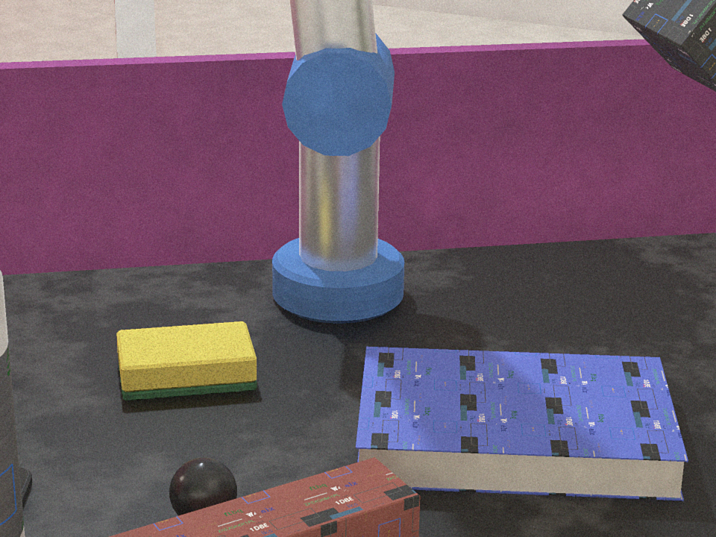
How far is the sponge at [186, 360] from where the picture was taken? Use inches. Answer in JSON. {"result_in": 41}
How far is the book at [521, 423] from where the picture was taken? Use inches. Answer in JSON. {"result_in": 38}
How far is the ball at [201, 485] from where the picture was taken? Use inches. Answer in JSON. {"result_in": 35}
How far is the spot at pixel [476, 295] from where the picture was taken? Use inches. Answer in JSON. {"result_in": 48}
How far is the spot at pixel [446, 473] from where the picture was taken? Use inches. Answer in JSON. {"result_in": 37}
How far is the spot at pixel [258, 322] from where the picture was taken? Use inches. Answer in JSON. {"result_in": 46}
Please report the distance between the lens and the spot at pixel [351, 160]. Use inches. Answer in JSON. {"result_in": 45}
